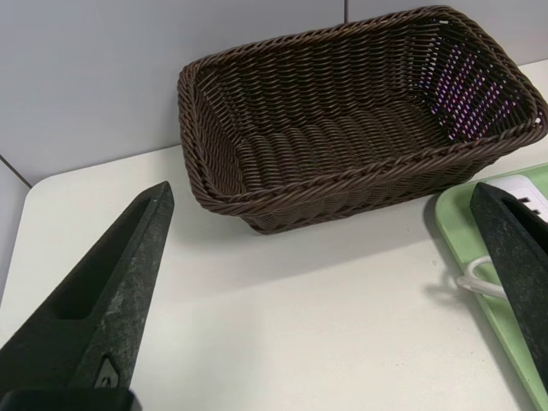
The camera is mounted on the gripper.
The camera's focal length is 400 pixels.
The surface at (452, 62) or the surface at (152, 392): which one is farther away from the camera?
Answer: The surface at (452, 62) lies farther out.
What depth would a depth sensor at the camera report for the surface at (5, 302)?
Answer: 15.6 in, roughly.
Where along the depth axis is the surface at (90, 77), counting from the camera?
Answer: Somewhere near 15.9 in.
